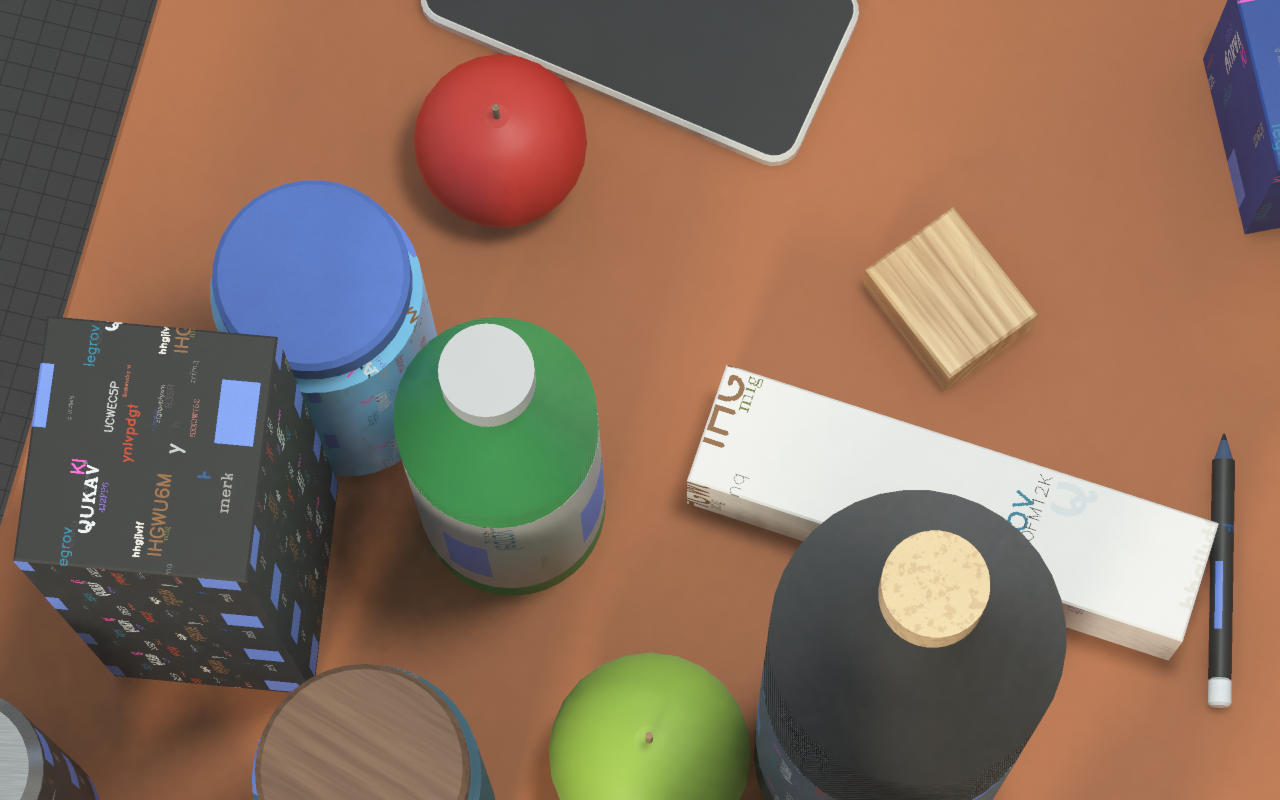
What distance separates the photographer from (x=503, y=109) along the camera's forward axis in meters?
1.319

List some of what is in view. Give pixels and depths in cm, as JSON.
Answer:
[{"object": "pen", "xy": [1221, 578], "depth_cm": 132.6}]

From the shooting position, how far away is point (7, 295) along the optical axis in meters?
2.095

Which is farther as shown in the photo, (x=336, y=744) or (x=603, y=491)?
(x=603, y=491)

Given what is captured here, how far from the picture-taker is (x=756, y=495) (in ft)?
4.275

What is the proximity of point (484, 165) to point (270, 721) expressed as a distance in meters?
0.239

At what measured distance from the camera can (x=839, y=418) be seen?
1309 mm

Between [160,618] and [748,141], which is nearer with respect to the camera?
[160,618]

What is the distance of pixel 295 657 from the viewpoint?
1.263 metres

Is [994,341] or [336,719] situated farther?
[994,341]

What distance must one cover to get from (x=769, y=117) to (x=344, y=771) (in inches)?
12.88

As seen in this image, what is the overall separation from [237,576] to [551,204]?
0.865 feet

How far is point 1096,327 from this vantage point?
1.357 metres

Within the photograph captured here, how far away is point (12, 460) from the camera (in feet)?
6.799

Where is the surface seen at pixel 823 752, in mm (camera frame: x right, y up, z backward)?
(54, -104, -1095)

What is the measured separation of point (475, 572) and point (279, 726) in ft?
0.471

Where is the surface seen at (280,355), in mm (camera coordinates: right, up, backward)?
(-112, 14, -1152)

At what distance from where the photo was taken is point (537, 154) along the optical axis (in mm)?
1320
